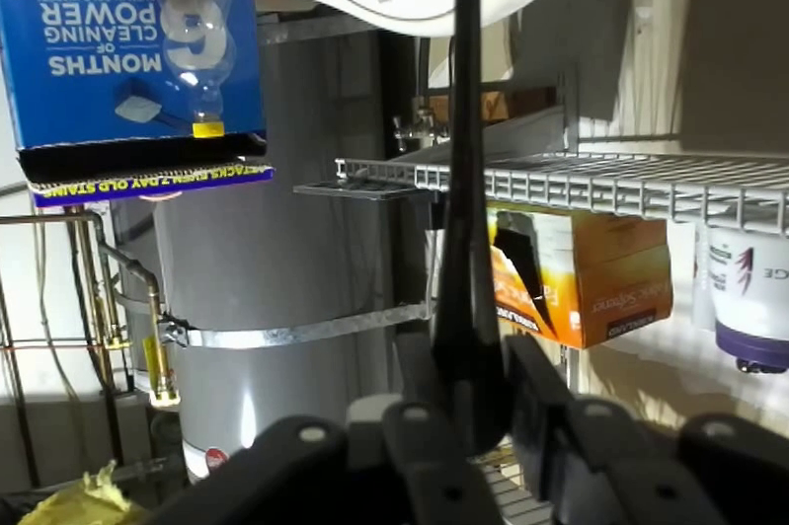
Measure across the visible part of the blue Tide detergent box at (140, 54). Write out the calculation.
Real span ≈ 29.1 cm
Edge pixels: (4, 68), (255, 43)
Span in pixels = √((255 − 4)² + (68 − 43)²) = 252 px
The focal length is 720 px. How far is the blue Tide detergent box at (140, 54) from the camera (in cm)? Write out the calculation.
Depth = focal length × real span ÷ span in pixels = 720 × 29.1 ÷ 252 = 83.1 cm
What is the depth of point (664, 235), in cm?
65.8
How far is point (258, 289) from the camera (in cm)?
136.7
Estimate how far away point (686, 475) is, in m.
0.10
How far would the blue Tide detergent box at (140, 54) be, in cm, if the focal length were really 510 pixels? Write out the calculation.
Depth = focal length × real span ÷ span in pixels = 510 × 29.1 ÷ 252 = 58.9 cm
